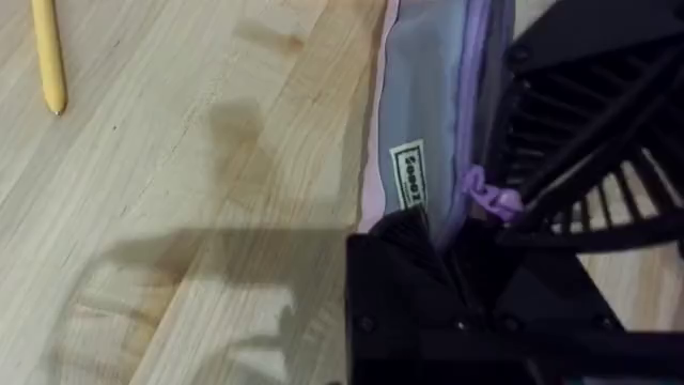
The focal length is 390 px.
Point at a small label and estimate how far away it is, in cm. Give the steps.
Location: (407, 154)
Opposite edges: (396, 177), (424, 172)
Size in the image = sqrt((424 - 396)**2 + (177 - 172)**2) = 28 px
Actual size ~ 1.5 cm
Distance from the camera = focal length * actual size / size in the image = 390 * 1.5 / 28 = 20.9 cm
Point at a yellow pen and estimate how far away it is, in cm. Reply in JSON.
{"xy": [44, 31], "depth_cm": 23.5}
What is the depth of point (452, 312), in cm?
12.5
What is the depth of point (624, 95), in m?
0.121
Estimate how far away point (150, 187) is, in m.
0.231
